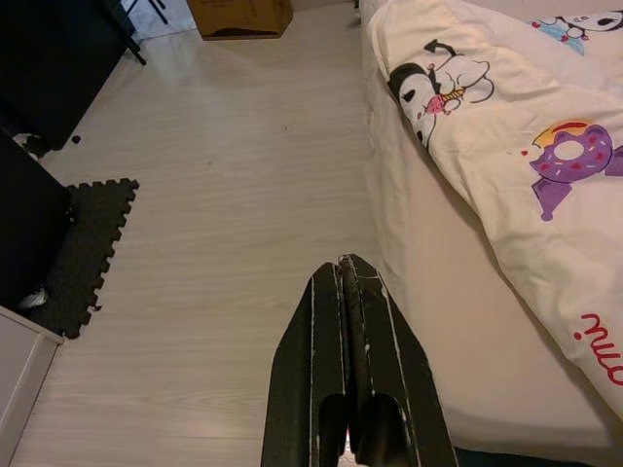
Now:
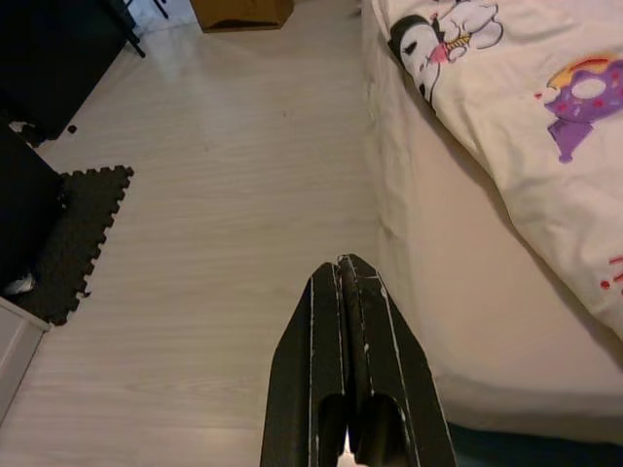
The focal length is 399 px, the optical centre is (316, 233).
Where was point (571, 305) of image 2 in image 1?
[551, 346]
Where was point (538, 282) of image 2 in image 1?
[523, 324]
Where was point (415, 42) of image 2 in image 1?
[413, 90]
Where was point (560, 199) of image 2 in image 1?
[541, 255]
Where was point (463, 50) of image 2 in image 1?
[458, 102]
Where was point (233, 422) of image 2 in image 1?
[241, 433]
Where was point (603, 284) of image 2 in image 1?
[576, 335]
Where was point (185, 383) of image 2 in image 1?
[195, 395]
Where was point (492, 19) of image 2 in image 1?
[483, 76]
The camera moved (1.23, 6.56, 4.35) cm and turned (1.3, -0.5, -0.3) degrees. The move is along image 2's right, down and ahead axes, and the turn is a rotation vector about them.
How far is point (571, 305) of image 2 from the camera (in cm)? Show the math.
Same point in image 1: (551, 346)
Lens distortion: small
Corrected for the turn = (551, 346) rotated by (-1.3, 0.5, 0.3) degrees = (557, 358)
Shift in y = 358 - 305 = 53 px
Pixels from centre = 358 - 233 = 125 px
Depth = (focal length * move down - pixels from centre * move ahead) / shift = (399 * 6.56 - 125 * 4.35) / 53 = (2617.44 - 543.75) / 53 = 2073.69 / 53 = 39.1 cm
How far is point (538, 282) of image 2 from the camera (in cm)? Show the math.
Same point in image 1: (523, 324)
Lens distortion: small
Corrected for the turn = (523, 324) rotated by (-1.3, 0.5, 0.3) degrees = (528, 335)
Shift in y = 335 - 282 = 53 px
Pixels from centre = 335 - 233 = 102 px
Depth = (focal length * move down - pixels from centre * move ahead) / shift = (399 * 6.56 - 102 * 4.35) / 53 = (2617.44 - 443.7) / 53 = 2173.74 / 53 = 41.0 cm
